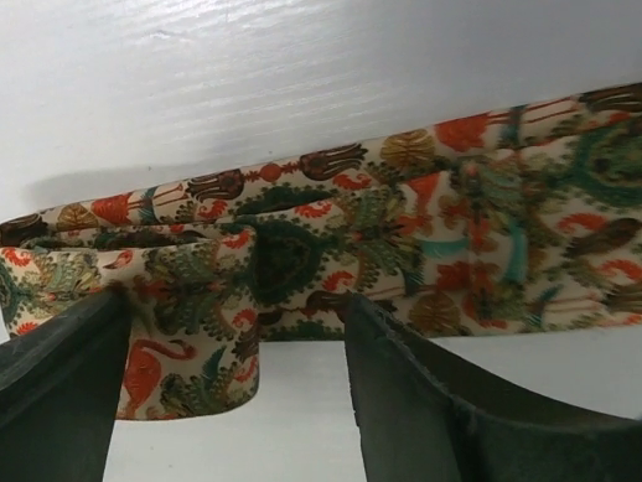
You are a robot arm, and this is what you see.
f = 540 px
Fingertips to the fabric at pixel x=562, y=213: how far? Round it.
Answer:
Looks like 3 inches.
